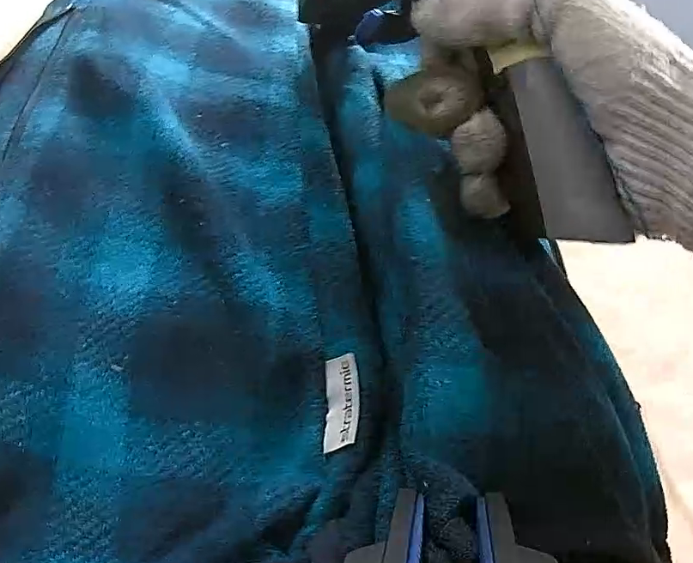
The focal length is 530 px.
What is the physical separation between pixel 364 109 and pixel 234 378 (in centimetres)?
14.3

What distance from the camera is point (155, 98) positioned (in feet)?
0.71

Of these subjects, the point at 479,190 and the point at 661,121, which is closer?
the point at 661,121

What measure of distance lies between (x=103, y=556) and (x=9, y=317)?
7.8 cm

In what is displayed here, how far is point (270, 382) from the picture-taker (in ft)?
0.55

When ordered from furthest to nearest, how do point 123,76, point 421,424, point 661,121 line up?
point 123,76 → point 421,424 → point 661,121

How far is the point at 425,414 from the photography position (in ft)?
0.49

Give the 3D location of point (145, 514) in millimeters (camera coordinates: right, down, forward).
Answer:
(-59, 61, 131)

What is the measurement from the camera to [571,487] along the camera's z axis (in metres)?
0.14

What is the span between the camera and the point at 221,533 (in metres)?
0.14

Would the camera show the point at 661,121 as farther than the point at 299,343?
No

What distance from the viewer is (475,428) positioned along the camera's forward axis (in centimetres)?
14.3

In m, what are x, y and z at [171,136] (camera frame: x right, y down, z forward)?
(-0.072, -0.060, 0.204)

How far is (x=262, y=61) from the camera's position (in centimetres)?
26.1

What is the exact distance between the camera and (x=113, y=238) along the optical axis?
0.17 m

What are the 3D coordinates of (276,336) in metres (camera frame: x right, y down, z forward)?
(-0.023, 0.018, 0.175)

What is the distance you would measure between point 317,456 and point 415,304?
57 millimetres

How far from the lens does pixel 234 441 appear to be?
0.15m

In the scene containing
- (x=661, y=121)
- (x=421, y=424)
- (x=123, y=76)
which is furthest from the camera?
(x=123, y=76)

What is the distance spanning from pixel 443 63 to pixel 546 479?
0.14 m

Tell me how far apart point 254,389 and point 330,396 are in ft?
0.08

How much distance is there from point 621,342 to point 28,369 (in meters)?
0.34
